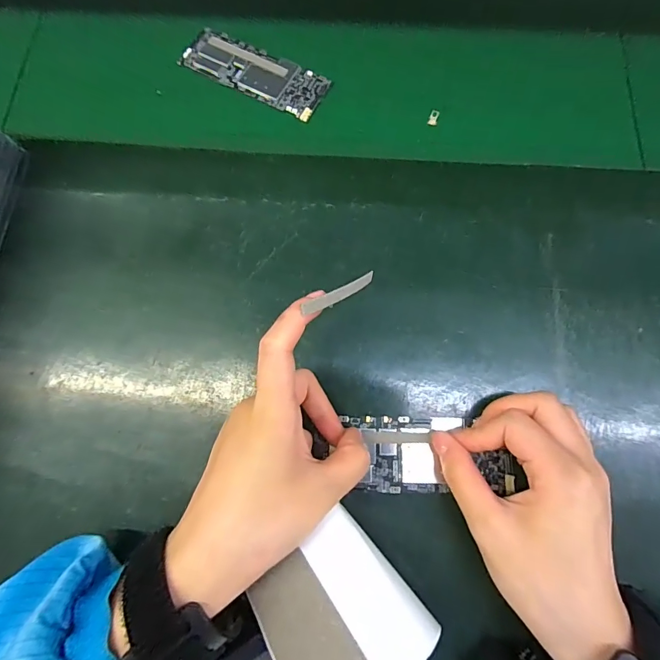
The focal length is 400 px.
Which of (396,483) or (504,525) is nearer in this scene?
(504,525)

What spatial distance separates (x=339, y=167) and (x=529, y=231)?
0.471ft

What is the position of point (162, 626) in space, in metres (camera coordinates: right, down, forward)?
(-0.069, 0.123, 0.179)

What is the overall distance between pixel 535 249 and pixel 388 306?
11.1 centimetres

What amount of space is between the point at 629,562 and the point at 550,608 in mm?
90

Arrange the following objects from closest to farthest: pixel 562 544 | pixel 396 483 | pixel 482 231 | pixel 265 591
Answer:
pixel 562 544 → pixel 265 591 → pixel 396 483 → pixel 482 231

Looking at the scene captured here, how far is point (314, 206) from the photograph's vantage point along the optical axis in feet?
0.945

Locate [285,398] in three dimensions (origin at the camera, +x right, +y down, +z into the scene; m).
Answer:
(-0.022, 0.033, 0.207)

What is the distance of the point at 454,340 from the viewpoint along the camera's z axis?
0.268m

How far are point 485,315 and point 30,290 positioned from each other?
31.9 cm

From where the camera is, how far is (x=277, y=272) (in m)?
0.283

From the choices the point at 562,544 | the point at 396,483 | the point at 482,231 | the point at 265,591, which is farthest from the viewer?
the point at 482,231

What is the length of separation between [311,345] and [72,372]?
0.523 ft

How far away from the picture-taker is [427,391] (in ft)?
0.863

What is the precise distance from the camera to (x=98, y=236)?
0.967 feet

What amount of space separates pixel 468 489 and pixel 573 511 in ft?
0.162

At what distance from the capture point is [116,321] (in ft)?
0.931

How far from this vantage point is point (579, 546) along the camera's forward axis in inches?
7.47

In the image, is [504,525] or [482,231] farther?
[482,231]

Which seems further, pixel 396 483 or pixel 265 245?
pixel 265 245

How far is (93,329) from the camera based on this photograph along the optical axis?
0.284m

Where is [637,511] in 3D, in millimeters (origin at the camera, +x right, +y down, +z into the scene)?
(186, 109, 246)

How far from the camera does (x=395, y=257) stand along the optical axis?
280 mm
